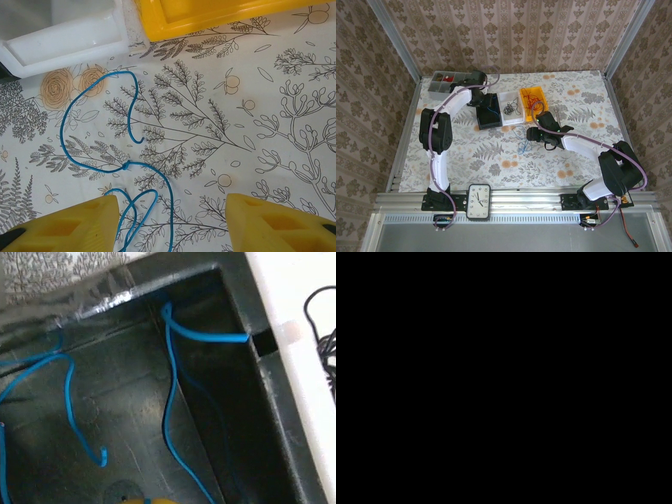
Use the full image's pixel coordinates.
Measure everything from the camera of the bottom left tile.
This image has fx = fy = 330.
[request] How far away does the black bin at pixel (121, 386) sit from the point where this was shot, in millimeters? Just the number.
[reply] 163
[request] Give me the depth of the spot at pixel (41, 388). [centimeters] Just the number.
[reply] 15.4
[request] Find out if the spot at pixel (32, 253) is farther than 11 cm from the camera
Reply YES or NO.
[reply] YES.
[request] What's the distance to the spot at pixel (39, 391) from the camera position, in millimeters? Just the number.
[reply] 153
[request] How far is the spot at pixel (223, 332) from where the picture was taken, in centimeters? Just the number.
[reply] 10.7
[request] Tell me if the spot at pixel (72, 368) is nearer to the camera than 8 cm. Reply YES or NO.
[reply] NO.
